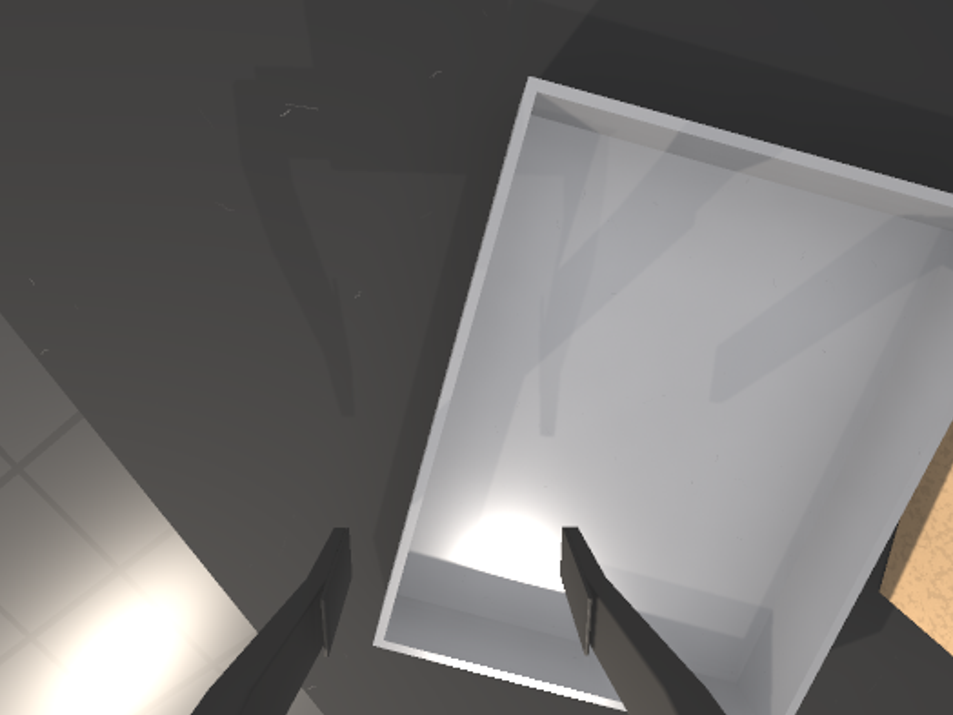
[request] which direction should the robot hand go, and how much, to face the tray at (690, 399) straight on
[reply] right by 3.4 inches, up by 1.6 inches
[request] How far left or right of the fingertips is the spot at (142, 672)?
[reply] left by 5.6 inches
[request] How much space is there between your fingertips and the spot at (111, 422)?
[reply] roughly 5.8 inches
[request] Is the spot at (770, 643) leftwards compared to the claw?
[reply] no
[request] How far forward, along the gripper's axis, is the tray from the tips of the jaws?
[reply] roughly 1.3 inches
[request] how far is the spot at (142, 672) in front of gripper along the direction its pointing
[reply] roughly 1.7 inches
